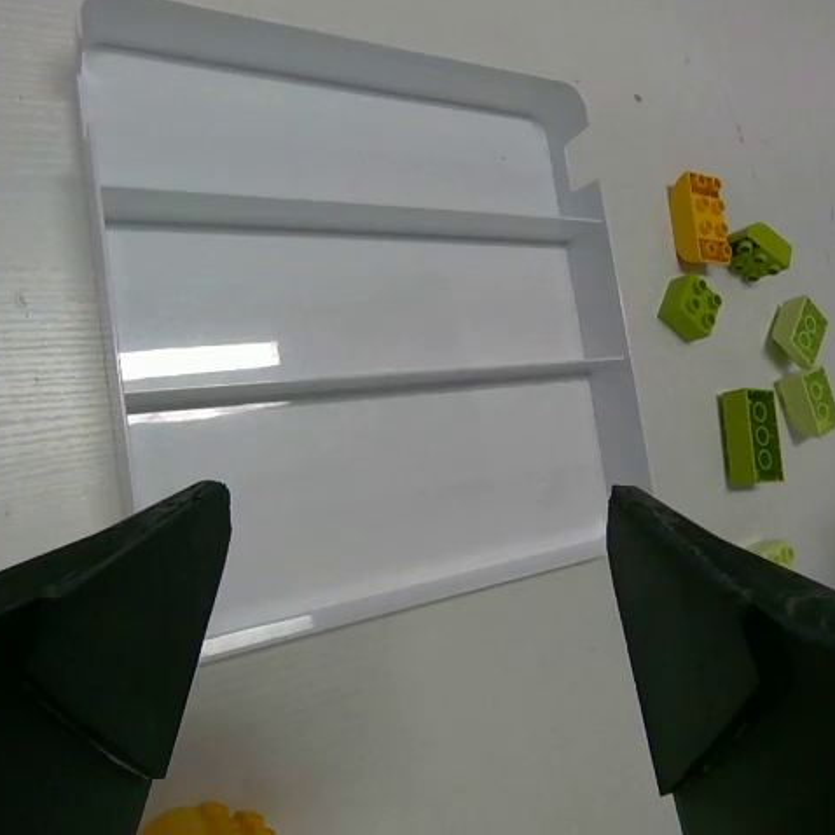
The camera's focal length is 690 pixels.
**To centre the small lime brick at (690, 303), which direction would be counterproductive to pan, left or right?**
left

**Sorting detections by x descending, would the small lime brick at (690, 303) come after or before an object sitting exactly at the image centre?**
before

